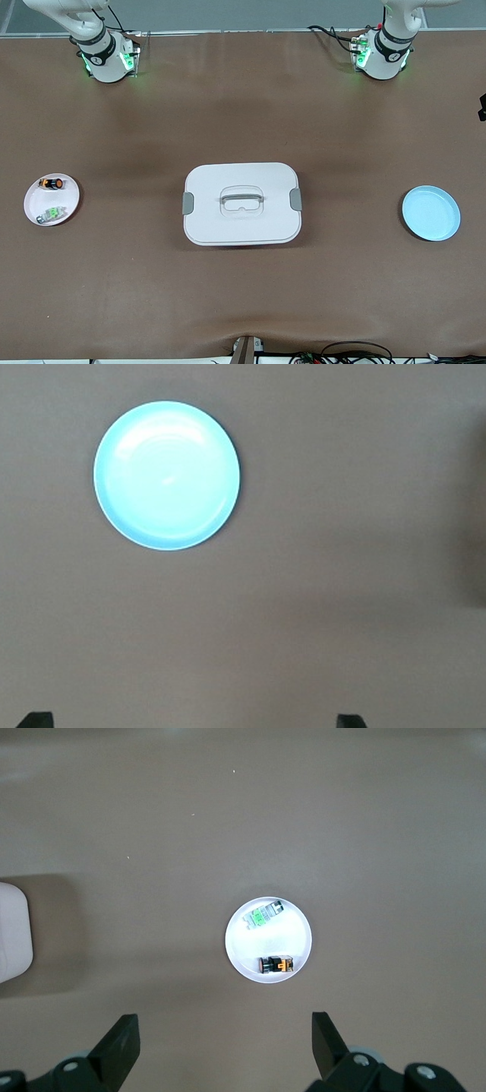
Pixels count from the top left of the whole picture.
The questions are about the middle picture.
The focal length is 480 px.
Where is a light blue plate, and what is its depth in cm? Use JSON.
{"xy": [166, 475], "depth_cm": 61.2}
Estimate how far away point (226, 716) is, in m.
0.678
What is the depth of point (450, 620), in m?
0.633
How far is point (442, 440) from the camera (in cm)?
58.9
